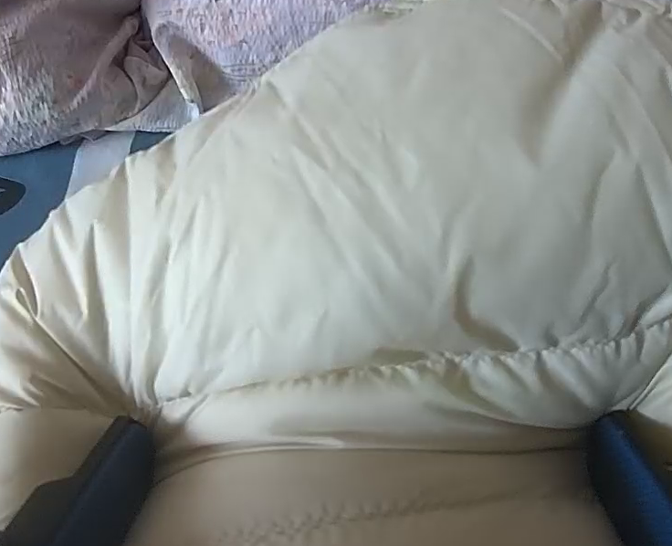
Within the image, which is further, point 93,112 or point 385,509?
point 93,112

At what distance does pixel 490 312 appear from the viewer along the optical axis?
0.309 ft

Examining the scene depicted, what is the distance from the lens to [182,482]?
10.4 centimetres

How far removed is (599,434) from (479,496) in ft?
0.095

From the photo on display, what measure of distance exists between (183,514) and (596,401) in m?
0.084

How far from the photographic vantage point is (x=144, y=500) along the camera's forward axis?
10.4 cm

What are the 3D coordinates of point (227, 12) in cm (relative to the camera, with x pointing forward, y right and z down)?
(23.7, -5.1, -12.0)

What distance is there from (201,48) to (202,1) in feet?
0.078

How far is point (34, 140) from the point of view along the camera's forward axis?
246 mm

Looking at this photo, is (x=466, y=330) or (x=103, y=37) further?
(x=103, y=37)

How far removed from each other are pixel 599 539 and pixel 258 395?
0.070 metres

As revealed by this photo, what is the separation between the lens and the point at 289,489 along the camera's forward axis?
9.6 cm

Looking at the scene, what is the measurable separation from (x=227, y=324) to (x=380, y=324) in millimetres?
28

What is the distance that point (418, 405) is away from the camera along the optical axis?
98 millimetres

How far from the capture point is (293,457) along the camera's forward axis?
0.101m

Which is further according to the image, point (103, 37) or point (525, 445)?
point (103, 37)

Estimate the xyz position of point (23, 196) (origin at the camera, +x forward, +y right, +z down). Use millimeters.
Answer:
(236, -149, -36)

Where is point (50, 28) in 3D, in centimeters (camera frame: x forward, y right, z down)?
(22.4, -13.7, -11.5)

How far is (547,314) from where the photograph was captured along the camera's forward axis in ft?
0.309

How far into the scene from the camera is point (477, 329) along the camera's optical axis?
9.6cm
